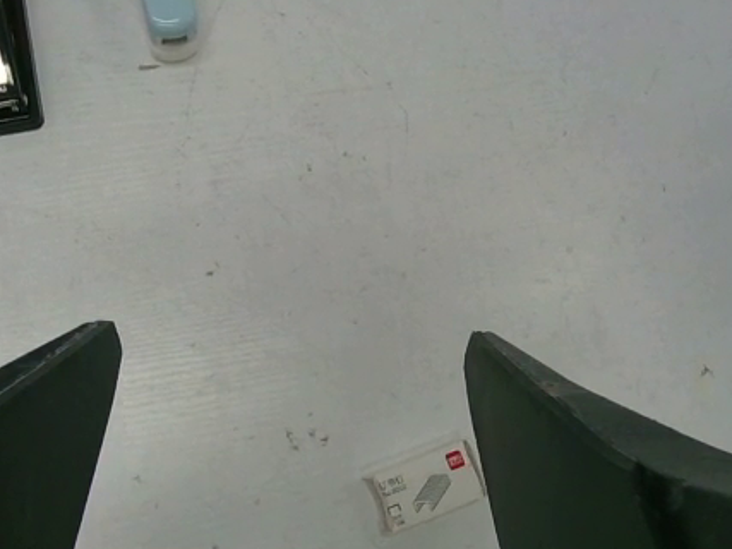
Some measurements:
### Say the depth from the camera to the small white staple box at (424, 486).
34.4 cm, roughly.

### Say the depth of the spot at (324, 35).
41.9 cm, roughly.

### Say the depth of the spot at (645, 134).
44.8 cm, roughly.

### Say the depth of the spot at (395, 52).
42.6 cm, roughly.

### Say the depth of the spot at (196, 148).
38.0 cm, roughly.

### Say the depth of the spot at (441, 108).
42.2 cm, roughly.

